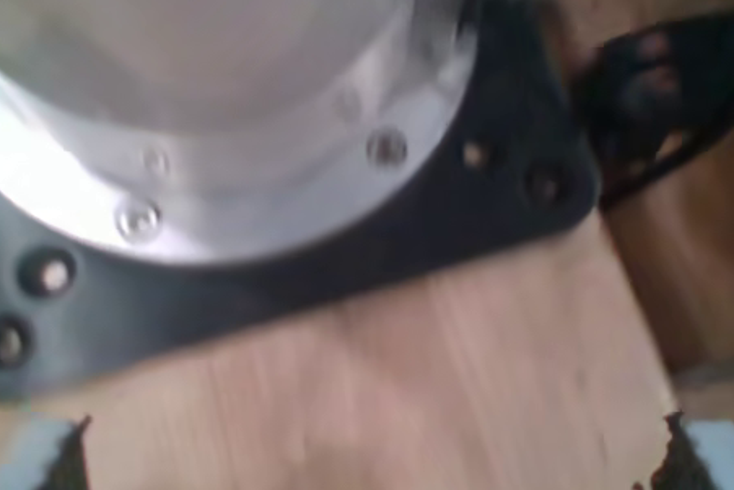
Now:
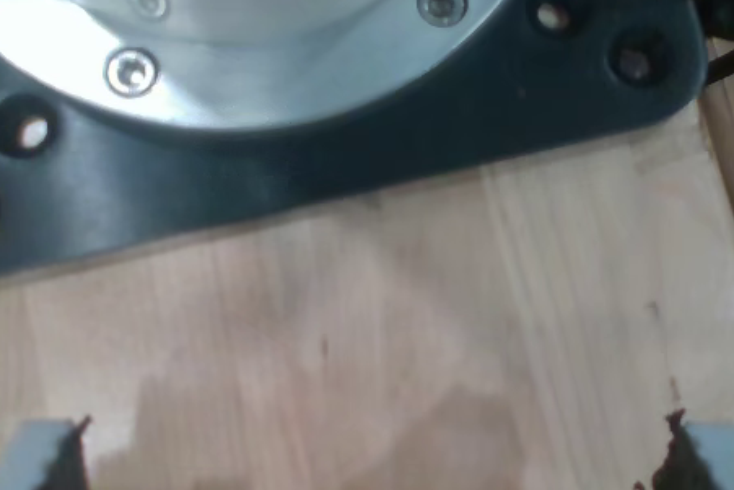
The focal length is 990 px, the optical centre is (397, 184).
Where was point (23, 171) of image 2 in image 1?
[48, 308]
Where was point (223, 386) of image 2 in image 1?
[225, 477]
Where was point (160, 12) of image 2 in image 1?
[162, 171]
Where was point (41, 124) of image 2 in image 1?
[63, 270]
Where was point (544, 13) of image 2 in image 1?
[469, 151]
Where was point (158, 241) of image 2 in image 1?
[164, 358]
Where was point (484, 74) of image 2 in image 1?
[423, 201]
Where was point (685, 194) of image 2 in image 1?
[592, 287]
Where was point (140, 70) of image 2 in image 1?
[147, 221]
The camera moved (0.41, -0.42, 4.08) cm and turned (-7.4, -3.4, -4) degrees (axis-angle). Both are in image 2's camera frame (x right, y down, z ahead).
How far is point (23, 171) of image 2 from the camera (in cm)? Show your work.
Same point in image 1: (48, 308)
Lens distortion: small
With the camera's turn undone = (48, 308) rotated by (7.4, 3.4, 4) degrees = (112, 156)
Shift in x = 112 - 23 = 89 px
Pixels from centre = 112 - 397 = -285 px
Depth = (focal length × move right - pixels from centre × move ahead) / shift = (990 × 0.41 - (-285) × 4.08) / 89 = (405.9 - (-1162.8)) / 89 = 1568.7 / 89 = 17.6 cm
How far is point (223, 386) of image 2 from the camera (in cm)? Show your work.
Same point in image 1: (225, 477)
Lens distortion: small
With the camera's turn undone = (225, 477) rotated by (7.4, 3.4, 4) degrees = (274, 330)
Shift in y = 330 - 386 = -56 px
Pixels from centre = 330 - 184 = 146 px
Depth = (focal length × move down - pixels from centre × move ahead) / shift = (990 × (-0.42) - 146 × 4.08) / (-56) = (-415.8 - 595.68) / (-56) = -1011.48 / (-56) = 18.1 cm
